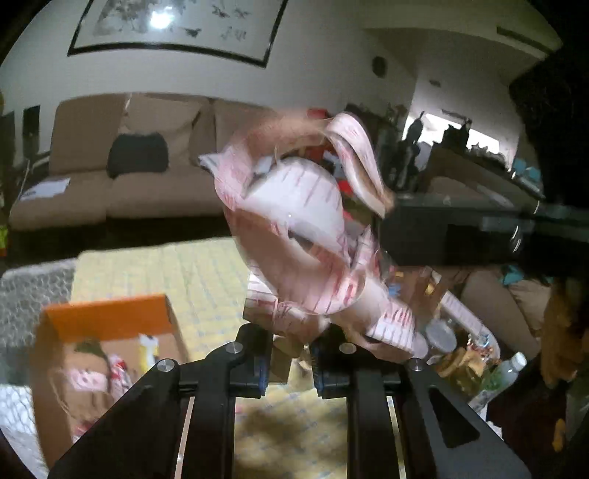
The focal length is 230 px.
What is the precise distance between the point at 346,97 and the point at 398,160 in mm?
1105

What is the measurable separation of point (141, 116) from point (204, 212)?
2.607ft

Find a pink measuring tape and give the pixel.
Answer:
(302, 236)

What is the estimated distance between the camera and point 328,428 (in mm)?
265

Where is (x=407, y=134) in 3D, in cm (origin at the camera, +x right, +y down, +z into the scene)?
(166.0, -155.0, 260.2)

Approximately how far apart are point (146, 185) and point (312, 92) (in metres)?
1.792

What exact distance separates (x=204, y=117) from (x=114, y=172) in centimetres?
72.2

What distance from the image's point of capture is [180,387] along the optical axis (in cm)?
6.2

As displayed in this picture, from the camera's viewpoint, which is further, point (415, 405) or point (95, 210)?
point (95, 210)

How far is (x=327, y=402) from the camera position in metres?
0.308

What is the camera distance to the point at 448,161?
1.469 meters

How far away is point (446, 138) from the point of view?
1495 millimetres

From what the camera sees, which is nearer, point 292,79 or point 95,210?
point 95,210

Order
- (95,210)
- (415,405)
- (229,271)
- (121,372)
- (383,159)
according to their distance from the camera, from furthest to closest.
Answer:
(383,159)
(95,210)
(229,271)
(121,372)
(415,405)

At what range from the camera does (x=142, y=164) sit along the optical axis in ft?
3.412

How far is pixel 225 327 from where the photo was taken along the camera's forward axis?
40.2 centimetres

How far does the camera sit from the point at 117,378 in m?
0.218

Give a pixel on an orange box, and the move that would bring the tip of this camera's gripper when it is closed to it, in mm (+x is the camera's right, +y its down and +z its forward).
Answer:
(110, 317), offset (-282, 80, 132)

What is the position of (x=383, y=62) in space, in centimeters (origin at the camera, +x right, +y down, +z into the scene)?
(123.7, -240.5, 207.0)
